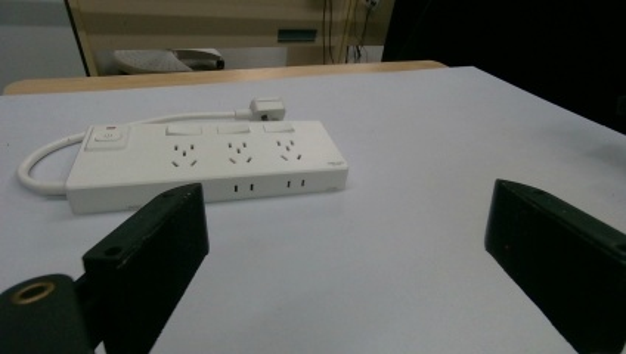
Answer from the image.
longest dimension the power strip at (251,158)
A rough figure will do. 8 inches.
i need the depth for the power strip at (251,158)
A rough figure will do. 11 inches.
